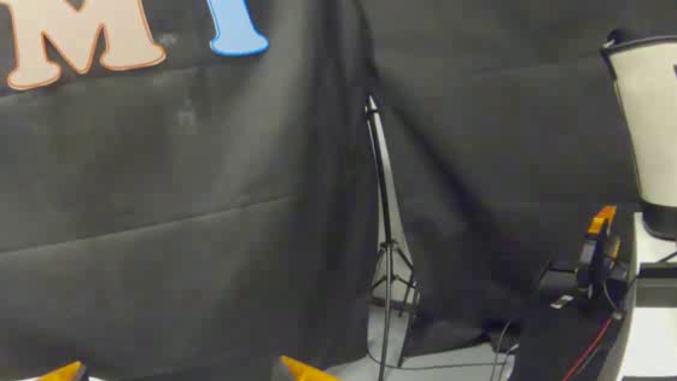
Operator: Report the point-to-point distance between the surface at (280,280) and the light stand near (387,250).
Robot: 396 millimetres
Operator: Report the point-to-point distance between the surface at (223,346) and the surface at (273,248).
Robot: 320 millimetres
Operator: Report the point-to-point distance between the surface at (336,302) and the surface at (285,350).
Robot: 236 millimetres
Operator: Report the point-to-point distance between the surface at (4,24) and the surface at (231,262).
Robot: 880 millimetres
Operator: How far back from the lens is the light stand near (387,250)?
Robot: The camera is 1236 millimetres from the light stand near (387,250).
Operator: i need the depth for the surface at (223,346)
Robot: Looks like 914 millimetres.
